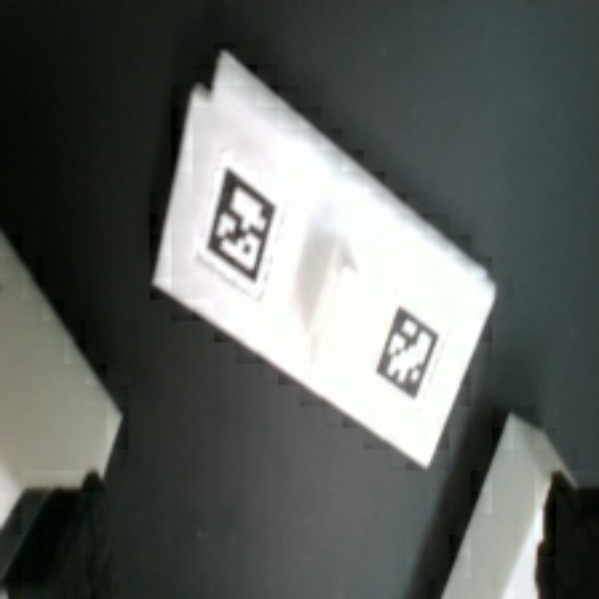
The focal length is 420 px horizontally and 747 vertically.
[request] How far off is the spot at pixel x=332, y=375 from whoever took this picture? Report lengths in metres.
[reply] about 0.177 metres
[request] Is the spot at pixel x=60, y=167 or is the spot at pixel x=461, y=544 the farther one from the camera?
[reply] the spot at pixel x=461, y=544
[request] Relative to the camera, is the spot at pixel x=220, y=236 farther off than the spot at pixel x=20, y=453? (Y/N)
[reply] Y
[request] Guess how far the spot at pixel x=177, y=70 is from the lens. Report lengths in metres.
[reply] about 0.155 metres
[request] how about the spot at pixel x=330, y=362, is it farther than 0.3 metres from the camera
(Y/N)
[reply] N
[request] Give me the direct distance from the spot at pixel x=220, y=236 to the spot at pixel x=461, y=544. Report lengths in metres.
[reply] about 0.154 metres
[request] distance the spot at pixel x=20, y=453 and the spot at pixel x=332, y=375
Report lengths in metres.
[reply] about 0.109 metres
